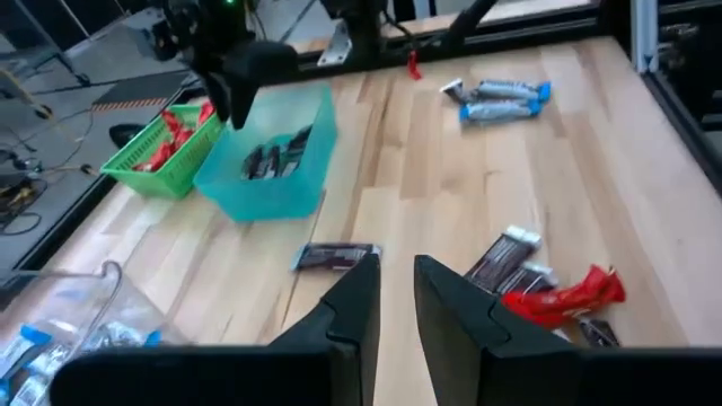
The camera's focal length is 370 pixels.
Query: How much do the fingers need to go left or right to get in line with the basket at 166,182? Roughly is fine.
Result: Left: 259 mm
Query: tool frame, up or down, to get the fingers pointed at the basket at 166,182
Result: Down
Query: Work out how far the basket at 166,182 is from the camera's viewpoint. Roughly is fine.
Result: About 454 mm
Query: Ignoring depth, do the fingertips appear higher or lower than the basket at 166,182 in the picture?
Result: Lower
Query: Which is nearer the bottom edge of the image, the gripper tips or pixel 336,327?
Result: Pixel 336,327
